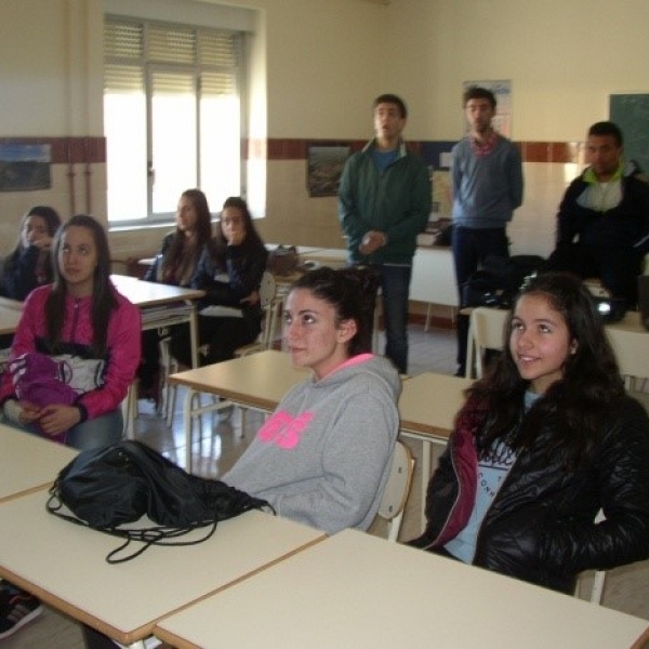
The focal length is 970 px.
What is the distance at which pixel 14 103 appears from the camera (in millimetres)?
5895

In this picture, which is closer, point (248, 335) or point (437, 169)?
point (248, 335)

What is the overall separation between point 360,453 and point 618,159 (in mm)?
3472

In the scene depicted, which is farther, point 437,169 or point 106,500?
point 437,169

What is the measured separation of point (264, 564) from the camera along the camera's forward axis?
1846 mm

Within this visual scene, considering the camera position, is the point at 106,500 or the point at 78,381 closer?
the point at 106,500

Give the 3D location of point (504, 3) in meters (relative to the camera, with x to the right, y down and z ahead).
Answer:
(1.42, -2.53, 7.62)

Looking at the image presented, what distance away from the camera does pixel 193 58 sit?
7195 mm

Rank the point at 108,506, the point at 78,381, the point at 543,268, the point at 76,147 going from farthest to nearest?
the point at 76,147, the point at 543,268, the point at 78,381, the point at 108,506

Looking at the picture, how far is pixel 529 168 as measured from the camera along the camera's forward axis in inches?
302

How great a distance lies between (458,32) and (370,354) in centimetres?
612

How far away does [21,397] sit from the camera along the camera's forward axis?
330 cm

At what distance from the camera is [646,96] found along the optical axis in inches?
273

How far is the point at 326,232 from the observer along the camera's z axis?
27.4 feet

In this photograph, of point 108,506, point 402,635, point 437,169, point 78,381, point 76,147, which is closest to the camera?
point 402,635

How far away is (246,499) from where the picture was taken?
210cm

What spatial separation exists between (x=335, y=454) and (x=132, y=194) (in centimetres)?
510

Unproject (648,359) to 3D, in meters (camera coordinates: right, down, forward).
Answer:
(1.29, 0.14, 3.85)

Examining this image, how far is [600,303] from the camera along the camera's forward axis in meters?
4.24

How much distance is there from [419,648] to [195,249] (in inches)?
164

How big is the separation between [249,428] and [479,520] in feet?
9.81

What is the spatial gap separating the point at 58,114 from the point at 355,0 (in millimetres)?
3120

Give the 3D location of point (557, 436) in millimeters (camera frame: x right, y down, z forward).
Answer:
(505, 243, 2098)
